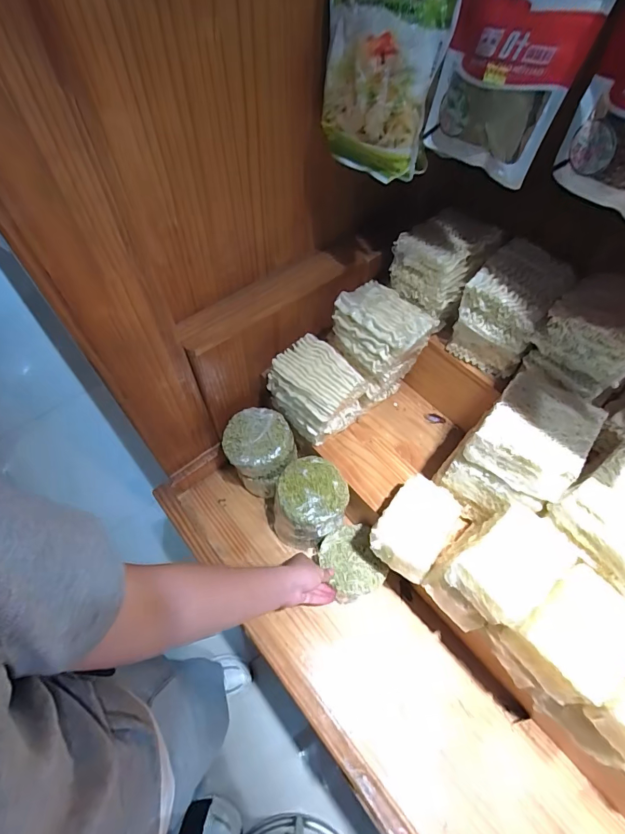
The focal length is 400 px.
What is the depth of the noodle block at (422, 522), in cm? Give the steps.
Edge pixels: (445, 489), (387, 566)
Actual size ≈ 13.9 cm
Apparent size = √((445 - 387)² + (566 - 489)²) = 96 px
Depth = focal length · actual size / apparent size = 400 · 13.9 / 96 = 57.9 cm
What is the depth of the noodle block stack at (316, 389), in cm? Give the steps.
Edge pixels: (282, 352), (348, 426)
Actual size ≈ 16.6 cm
Apparent size = √((348 - 282)² + (426 - 352)²) = 99 px
Depth = focal length · actual size / apparent size = 400 · 16.6 / 99 = 67.1 cm
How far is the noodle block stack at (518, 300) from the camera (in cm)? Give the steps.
Edge pixels: (541, 248), (465, 362)
Actual size ≈ 20.1 cm
Apparent size = √((541 - 465)² + (362 - 248)²) = 137 px
Depth = focal length · actual size / apparent size = 400 · 20.1 / 137 = 58.7 cm
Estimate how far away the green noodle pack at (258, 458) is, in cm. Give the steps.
Edge pixels: (261, 407), (261, 498)
Actual size ≈ 16.5 cm
Apparent size = 498 - 407 = 91 px
Depth = focal length · actual size / apparent size = 400 · 16.5 / 91 = 72.5 cm
